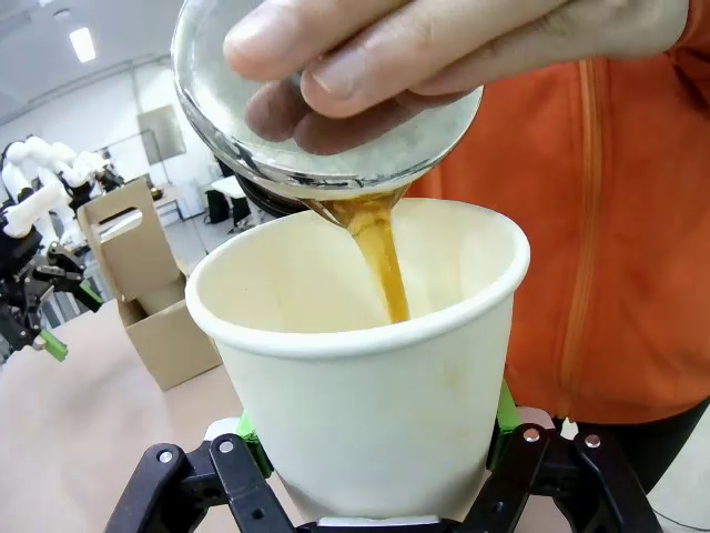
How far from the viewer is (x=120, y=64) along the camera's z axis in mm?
4513

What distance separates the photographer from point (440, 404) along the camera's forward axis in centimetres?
7.4

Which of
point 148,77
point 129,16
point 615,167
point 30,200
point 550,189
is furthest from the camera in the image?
point 148,77

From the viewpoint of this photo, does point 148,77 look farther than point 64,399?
Yes

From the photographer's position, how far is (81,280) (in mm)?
417

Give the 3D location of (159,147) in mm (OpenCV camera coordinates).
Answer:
(-2883, -1877, 5267)

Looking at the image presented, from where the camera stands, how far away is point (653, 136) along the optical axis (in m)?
0.171

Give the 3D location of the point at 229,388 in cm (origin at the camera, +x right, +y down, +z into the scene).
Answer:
(-13.3, 12.0, 40.2)

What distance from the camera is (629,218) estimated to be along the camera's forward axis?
0.651 feet

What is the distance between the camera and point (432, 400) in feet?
0.239

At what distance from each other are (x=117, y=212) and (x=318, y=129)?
434mm

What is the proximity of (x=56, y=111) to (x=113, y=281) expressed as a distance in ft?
19.510

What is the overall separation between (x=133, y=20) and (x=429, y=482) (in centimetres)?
458.4

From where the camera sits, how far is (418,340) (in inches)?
2.53

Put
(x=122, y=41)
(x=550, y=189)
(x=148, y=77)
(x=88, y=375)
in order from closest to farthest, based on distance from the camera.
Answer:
(x=550, y=189), (x=88, y=375), (x=122, y=41), (x=148, y=77)

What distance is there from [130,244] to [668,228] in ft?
1.719

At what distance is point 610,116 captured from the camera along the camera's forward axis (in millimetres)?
182

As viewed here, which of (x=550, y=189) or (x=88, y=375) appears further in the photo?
(x=88, y=375)

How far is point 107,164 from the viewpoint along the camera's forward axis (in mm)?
1827

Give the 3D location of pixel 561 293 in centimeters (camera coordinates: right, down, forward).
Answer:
(13.8, 1.3, 24.6)

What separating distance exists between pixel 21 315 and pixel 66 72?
17.323 ft

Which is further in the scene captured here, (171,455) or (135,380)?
(135,380)
